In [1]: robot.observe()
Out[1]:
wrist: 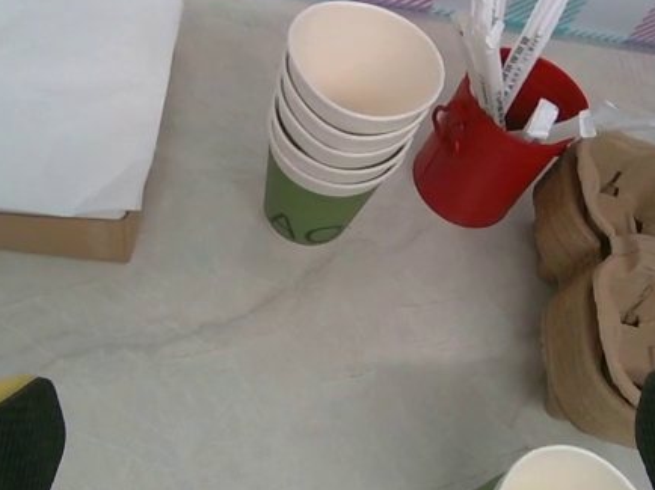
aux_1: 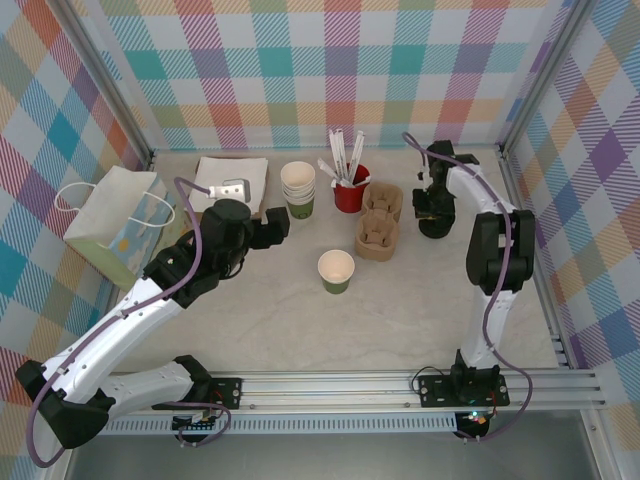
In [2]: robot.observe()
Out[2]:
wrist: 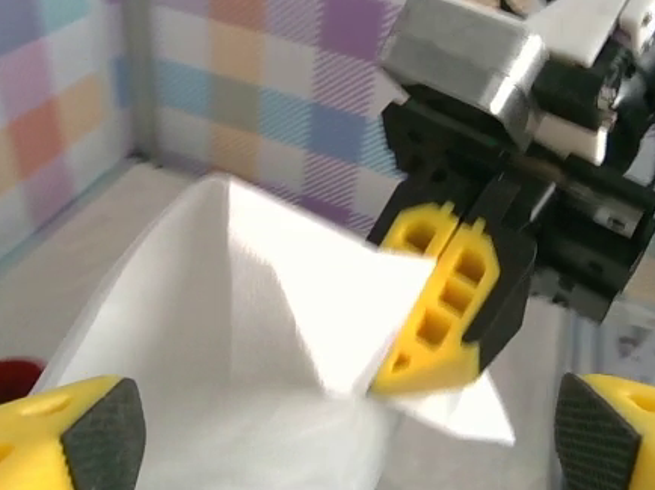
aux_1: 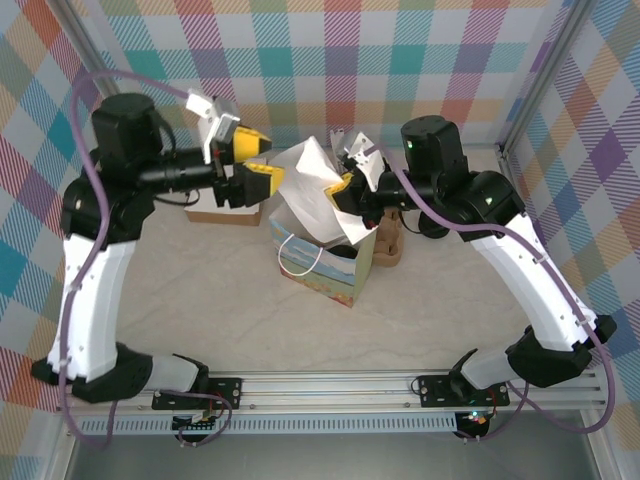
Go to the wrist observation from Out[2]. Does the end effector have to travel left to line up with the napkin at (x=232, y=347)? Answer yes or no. Yes.
